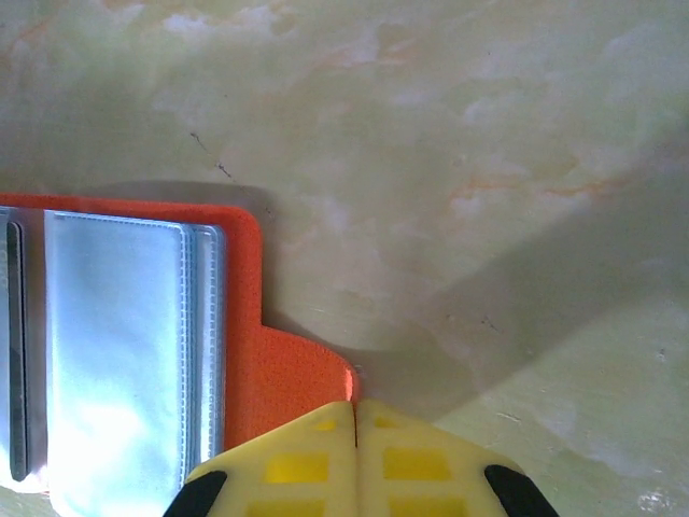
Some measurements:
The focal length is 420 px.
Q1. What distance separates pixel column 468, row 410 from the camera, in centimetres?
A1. About 9.7 centimetres from the camera.

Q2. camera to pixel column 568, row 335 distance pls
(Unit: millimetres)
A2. Its depth is about 88 millimetres.

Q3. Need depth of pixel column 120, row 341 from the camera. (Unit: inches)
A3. Estimated at 4.4 inches.

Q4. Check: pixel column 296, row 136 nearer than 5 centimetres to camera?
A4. Nope

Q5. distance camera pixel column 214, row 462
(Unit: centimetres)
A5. Estimated at 6.7 centimetres.

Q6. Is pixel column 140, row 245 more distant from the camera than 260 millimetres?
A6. Nope

